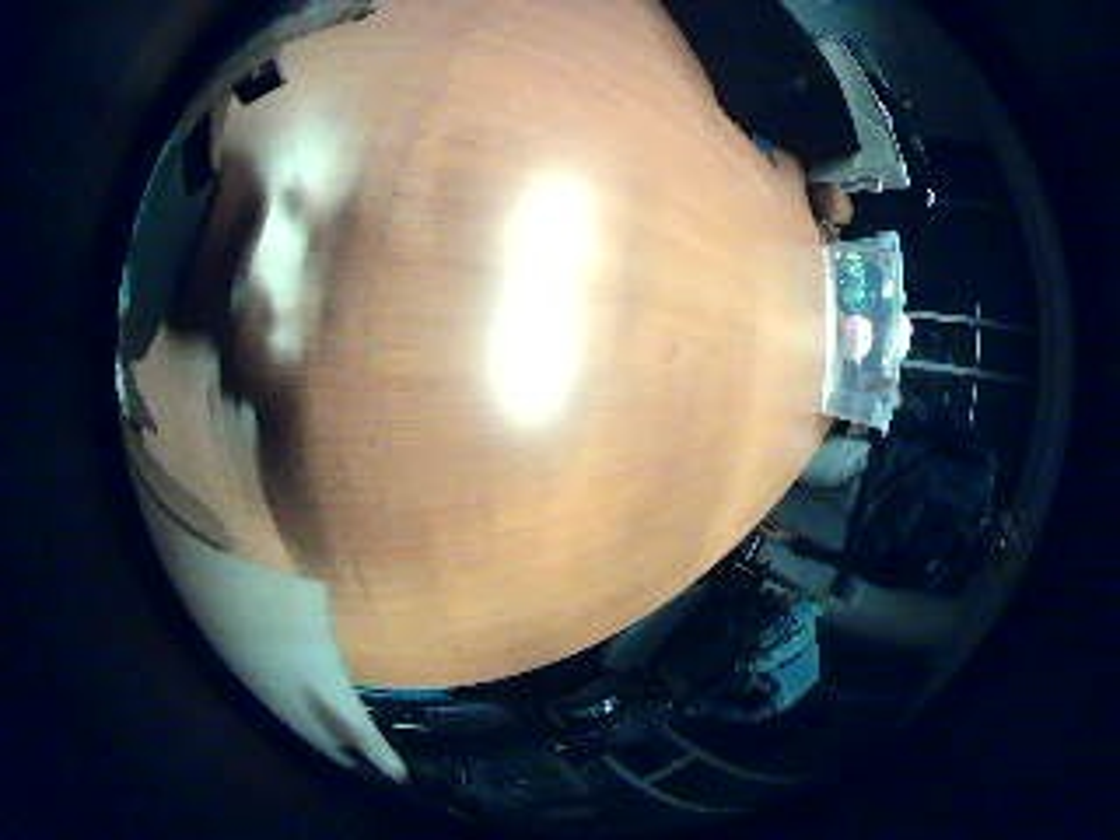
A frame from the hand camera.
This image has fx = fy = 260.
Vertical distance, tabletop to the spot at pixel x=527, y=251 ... 0.0 centimetres
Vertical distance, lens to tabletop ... 11.8 centimetres
